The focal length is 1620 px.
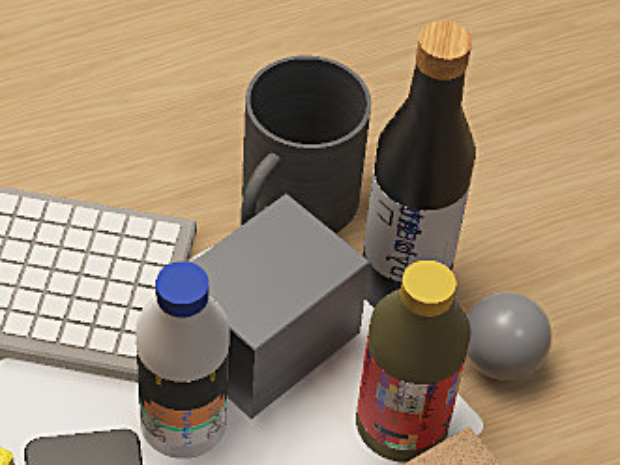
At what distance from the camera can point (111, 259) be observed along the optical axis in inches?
42.48

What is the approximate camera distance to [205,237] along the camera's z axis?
1.12 metres

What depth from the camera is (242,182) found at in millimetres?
1131

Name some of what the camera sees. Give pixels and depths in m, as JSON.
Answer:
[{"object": "mug", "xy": [306, 117], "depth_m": 1.138}, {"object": "ball", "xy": [508, 336], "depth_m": 1.017}]

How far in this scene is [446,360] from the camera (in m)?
0.94

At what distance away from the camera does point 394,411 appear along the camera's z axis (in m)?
0.97

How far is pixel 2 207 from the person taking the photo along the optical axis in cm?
110.1

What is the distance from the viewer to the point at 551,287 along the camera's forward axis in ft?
3.63

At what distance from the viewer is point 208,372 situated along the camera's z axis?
0.94 metres
